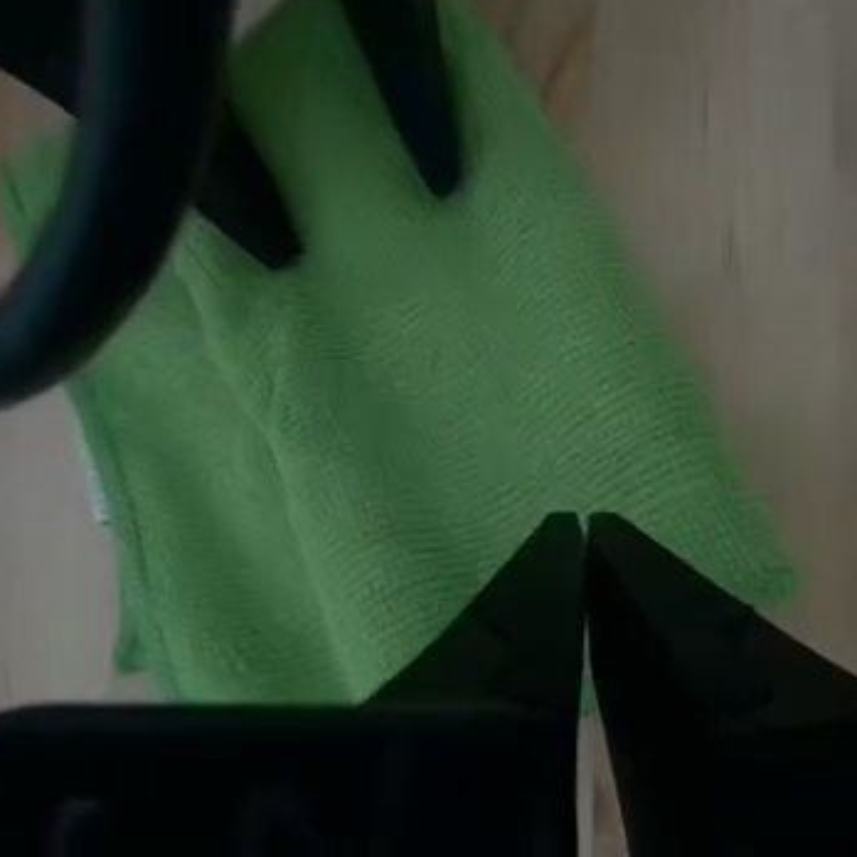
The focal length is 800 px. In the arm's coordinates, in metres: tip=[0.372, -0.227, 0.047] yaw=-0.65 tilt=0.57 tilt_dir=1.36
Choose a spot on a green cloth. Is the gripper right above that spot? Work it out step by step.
Green cloth: pixel (350, 410)
Where the gripper would land: (643, 556)
Offset right in the image: about -0.059 m
Offset up in the image: about 0.030 m
Image right, in the arm's axes = (cos(yaw), sin(yaw)) = (cos(-0.65), sin(-0.65)) = (0.796, -0.605)
Image up, in the arm's axes = (-sin(yaw), cos(yaw)) = (0.605, 0.796)
Move = offset right * image right + offset up * image up = -0.059 * (0.796, -0.605) + 0.030 * (0.605, 0.796) = (-0.029, 0.060) m
Target = tip + move = (0.372, -0.227) + (-0.029, 0.060) = (0.343, -0.167) m
Length of the move = sqrt((-0.029)^2 + 0.060^2) = 0.067 m
Lined up (within 0.02 m)? 0.067 >= 0.02, so no
